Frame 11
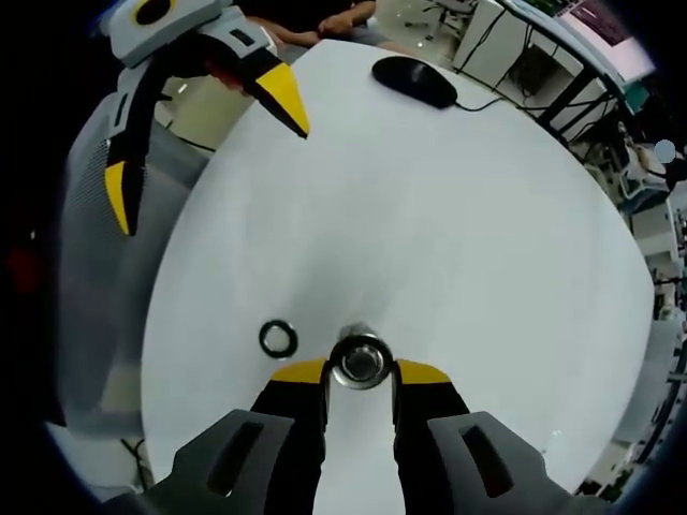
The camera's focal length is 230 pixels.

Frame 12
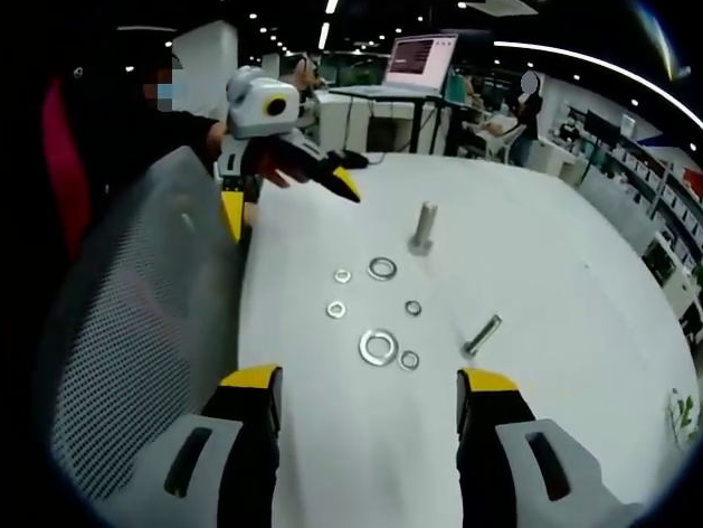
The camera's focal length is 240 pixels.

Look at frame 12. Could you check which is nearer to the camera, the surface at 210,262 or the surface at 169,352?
the surface at 169,352
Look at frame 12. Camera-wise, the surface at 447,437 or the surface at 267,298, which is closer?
the surface at 447,437
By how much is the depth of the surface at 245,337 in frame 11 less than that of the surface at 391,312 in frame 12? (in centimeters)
5.6 centimetres
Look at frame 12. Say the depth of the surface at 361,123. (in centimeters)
172.7 centimetres
